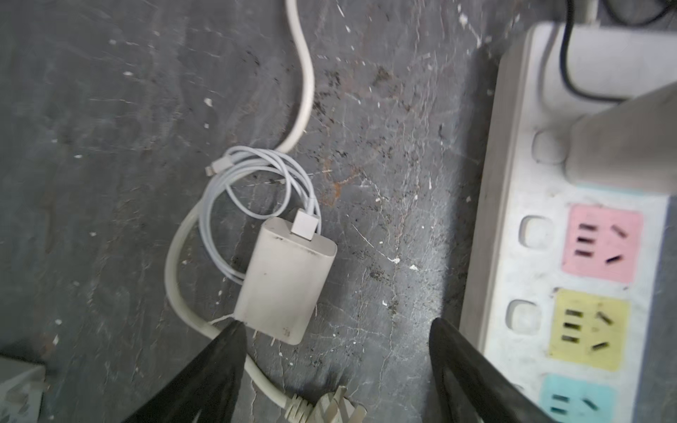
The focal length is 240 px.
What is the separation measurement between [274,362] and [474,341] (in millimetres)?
132

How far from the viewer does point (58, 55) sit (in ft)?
0.61

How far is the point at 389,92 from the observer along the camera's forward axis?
16.1 centimetres

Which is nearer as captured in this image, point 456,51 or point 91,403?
point 456,51

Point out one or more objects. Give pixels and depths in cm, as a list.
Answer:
- power strip [491, 234]: 13.2 cm
- white two-pin charger plug [285, 279]: 13.8 cm

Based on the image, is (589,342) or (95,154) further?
(95,154)

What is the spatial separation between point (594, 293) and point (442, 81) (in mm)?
138

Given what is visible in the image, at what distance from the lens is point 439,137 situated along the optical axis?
157 millimetres

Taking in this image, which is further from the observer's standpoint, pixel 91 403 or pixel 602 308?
pixel 91 403

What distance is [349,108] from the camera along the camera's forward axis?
164 millimetres

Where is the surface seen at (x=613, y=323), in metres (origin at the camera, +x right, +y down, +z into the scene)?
(0.138, 0.059, 0.120)

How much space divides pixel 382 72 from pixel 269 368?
0.21 metres

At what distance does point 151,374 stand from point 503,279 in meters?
0.25

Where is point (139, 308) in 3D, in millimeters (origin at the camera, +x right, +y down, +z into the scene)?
(-152, 78, 181)

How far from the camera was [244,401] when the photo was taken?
172mm

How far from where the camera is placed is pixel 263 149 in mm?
153

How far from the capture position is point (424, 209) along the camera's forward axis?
0.16m

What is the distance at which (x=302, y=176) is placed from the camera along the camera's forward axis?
0.16 m
